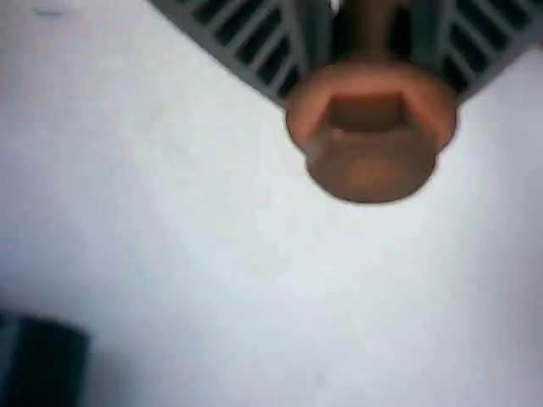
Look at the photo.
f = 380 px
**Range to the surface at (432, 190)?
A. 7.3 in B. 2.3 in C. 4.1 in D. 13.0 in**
A

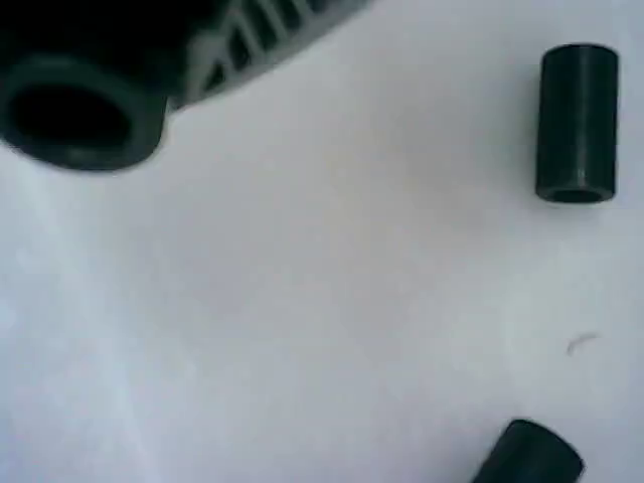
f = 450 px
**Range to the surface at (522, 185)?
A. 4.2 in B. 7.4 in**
B

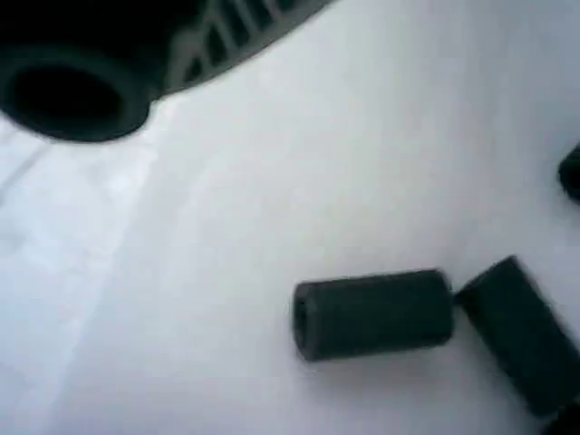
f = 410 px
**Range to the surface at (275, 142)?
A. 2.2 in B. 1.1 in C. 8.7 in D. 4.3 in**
C

